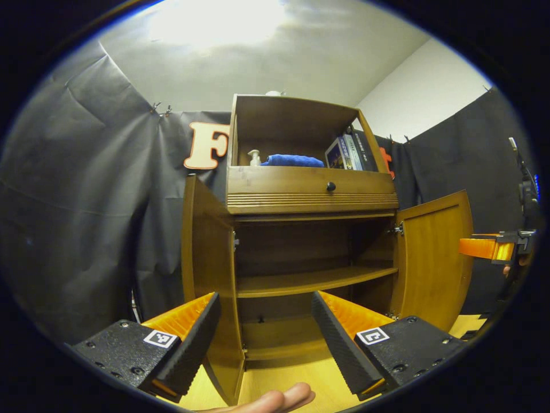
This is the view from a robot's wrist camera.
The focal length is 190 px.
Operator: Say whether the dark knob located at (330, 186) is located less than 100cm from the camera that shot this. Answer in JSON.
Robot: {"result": true}
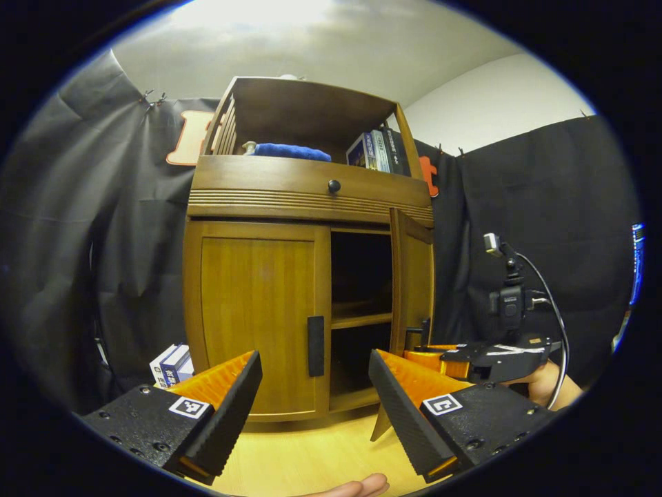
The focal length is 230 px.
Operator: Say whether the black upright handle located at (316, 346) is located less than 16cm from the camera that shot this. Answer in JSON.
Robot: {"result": false}
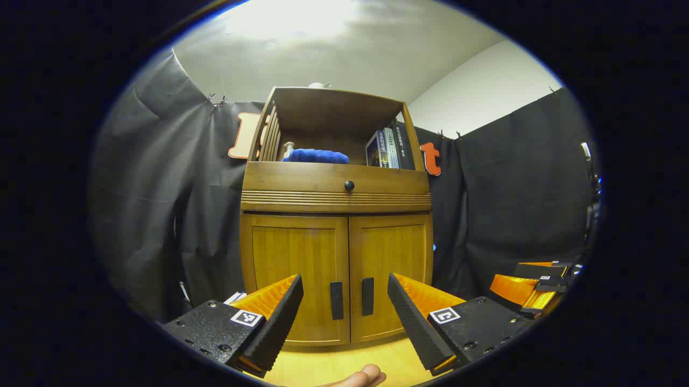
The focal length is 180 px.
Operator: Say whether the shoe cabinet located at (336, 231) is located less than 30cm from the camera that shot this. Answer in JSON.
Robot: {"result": false}
